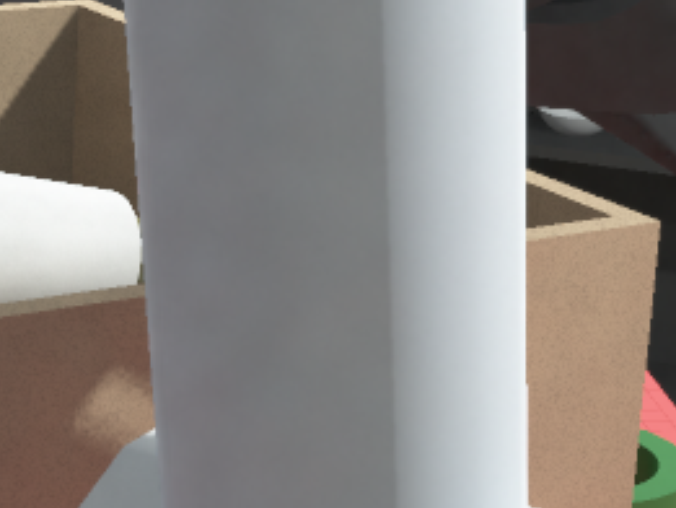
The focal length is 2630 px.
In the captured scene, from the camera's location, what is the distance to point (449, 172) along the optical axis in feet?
1.636

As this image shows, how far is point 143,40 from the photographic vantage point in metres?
0.499

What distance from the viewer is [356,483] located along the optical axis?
1.713 ft

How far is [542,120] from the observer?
296.4 centimetres
